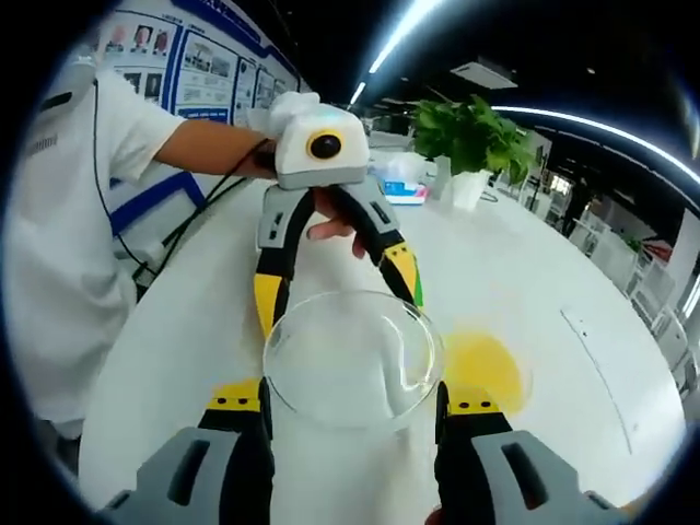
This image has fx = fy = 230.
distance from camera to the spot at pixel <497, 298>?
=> Around 273 millimeters
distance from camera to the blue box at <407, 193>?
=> Around 475 millimeters
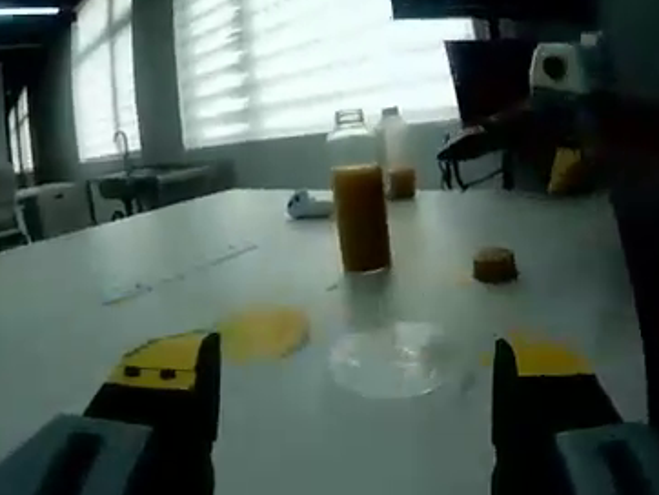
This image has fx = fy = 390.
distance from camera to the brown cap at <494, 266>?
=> Around 405 millimeters
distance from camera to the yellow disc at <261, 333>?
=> Around 391 millimeters
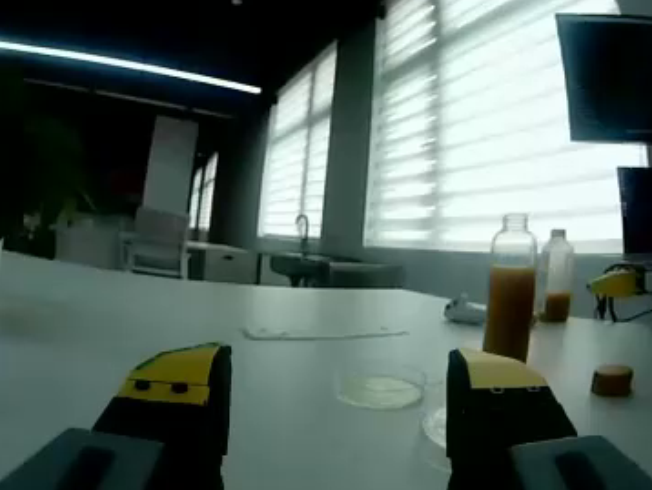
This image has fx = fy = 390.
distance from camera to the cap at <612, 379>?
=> Around 312 millimeters
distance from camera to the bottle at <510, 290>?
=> Around 457 millimeters
